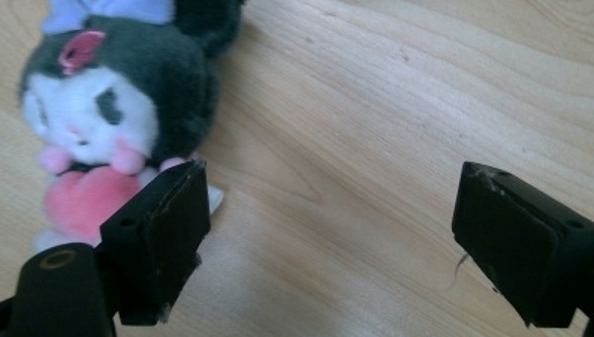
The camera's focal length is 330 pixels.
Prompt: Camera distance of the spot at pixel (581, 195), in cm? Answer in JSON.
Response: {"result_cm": 16}

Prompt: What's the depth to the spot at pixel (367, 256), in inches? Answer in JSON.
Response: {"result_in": 6}

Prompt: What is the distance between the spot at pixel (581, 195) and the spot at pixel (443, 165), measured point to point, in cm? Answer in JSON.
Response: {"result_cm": 7}

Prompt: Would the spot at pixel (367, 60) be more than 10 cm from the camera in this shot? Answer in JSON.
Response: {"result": true}

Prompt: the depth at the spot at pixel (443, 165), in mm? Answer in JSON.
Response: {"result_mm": 158}

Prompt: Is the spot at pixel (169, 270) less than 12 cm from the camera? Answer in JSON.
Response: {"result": true}

